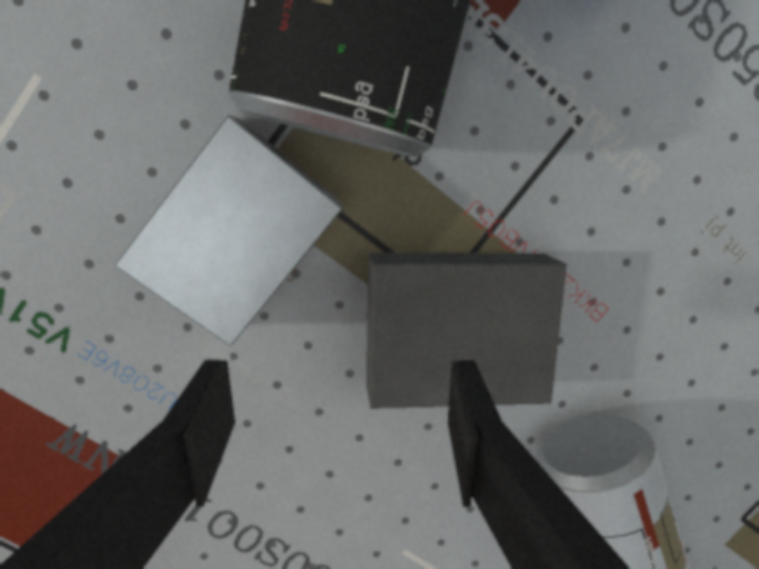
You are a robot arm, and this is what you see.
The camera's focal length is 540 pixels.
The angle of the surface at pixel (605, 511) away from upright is 67 deg.
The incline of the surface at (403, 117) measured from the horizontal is 35 deg.
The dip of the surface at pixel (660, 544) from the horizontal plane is 19 deg.
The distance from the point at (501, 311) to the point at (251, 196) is 11.5 cm.
